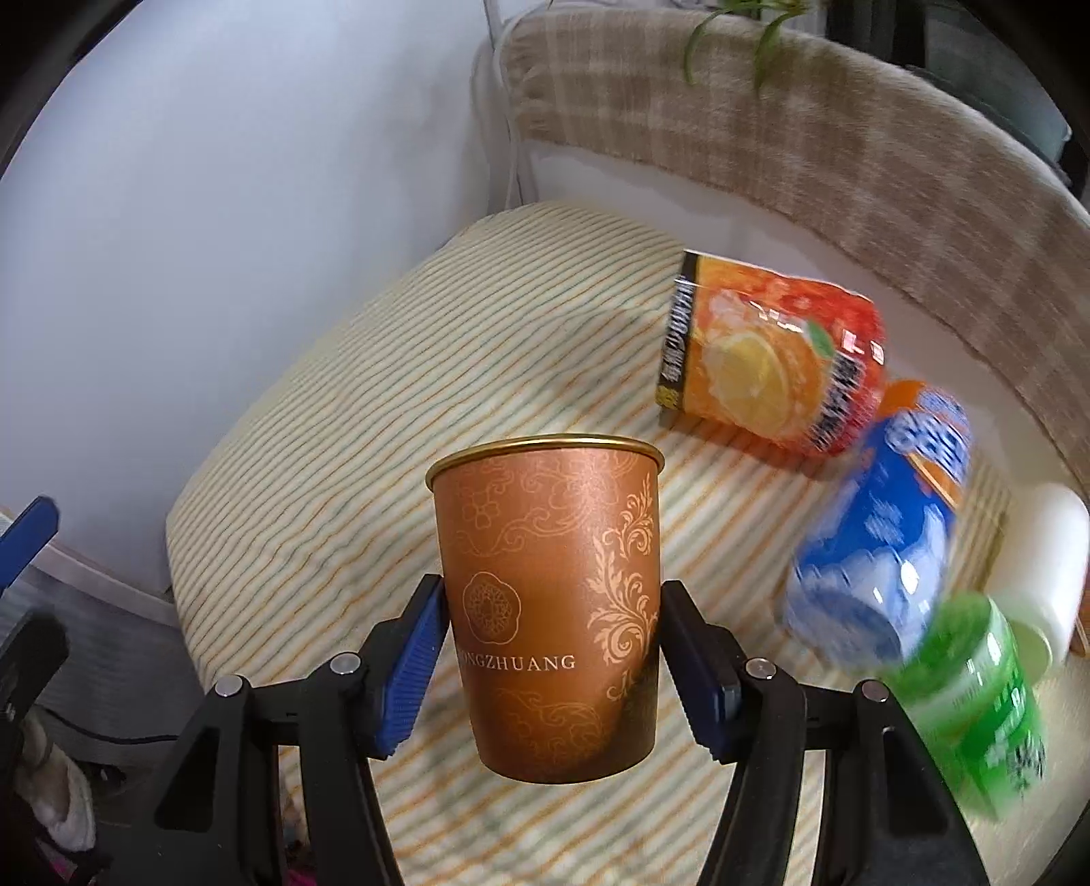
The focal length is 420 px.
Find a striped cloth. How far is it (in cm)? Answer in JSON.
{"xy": [300, 536], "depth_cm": 19.4}
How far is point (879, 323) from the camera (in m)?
0.124
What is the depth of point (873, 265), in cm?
16.5
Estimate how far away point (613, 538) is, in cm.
9.2
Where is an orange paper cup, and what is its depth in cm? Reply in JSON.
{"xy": [546, 524], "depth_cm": 8.9}
